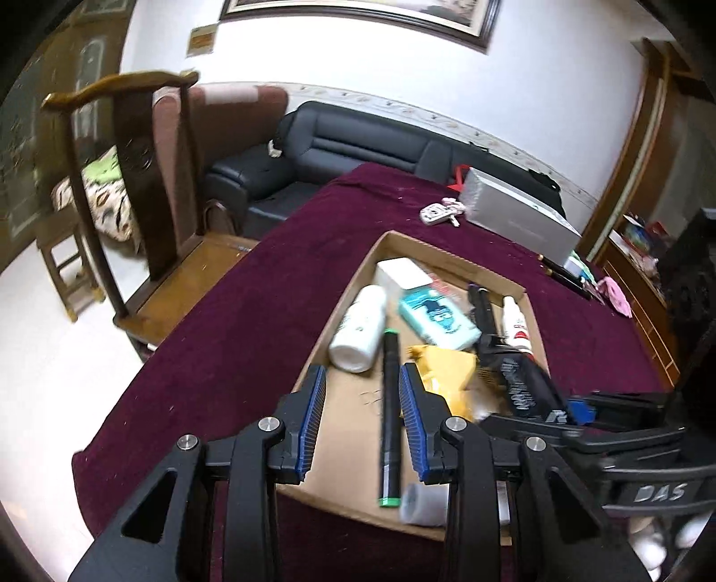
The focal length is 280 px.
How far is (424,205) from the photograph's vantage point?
0.52 m

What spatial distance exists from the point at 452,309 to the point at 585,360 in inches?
10.32

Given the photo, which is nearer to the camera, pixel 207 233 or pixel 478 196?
pixel 478 196

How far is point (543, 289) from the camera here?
16.31 inches

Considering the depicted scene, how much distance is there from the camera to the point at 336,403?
183mm

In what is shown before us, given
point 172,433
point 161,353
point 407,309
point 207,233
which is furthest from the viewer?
point 207,233

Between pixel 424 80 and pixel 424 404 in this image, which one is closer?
pixel 424 404

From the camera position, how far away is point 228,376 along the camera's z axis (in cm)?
17.2

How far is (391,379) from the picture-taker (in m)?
0.19

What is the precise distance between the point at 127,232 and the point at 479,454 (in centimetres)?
165.3

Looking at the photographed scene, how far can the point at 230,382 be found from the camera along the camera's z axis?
169 mm

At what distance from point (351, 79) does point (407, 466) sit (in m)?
1.85

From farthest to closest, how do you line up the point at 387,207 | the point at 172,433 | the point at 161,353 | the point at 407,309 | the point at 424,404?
the point at 387,207 > the point at 407,309 > the point at 161,353 > the point at 172,433 > the point at 424,404

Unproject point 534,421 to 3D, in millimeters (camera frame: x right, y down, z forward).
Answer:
(76, 51, 93)

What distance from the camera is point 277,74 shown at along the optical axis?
1.28 m

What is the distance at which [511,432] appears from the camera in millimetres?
95

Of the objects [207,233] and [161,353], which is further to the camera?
[207,233]

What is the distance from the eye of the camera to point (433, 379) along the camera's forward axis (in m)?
0.19

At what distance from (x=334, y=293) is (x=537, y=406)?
0.20 meters

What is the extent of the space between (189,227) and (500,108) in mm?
1863

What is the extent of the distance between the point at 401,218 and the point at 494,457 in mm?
428

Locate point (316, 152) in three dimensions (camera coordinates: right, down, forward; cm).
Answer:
(-23.3, -82.5, 133.0)

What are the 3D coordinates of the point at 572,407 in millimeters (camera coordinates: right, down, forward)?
(118, 58, 109)
